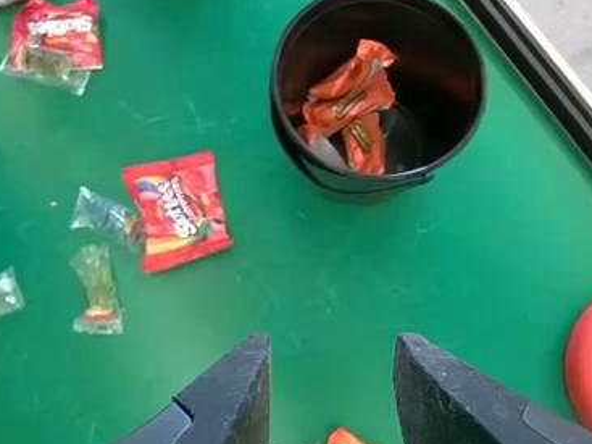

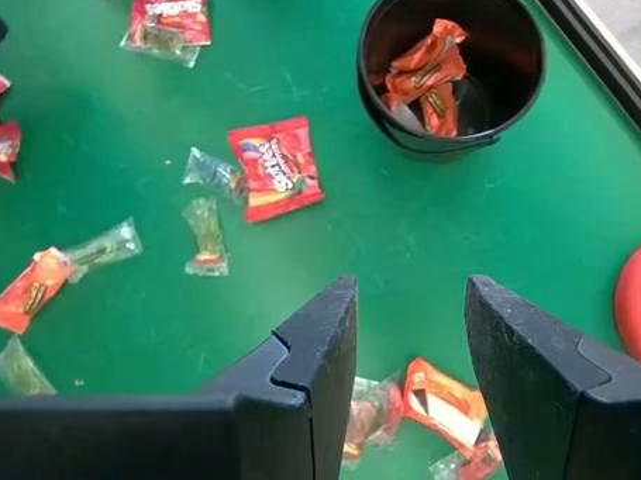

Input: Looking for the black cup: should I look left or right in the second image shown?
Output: Right.
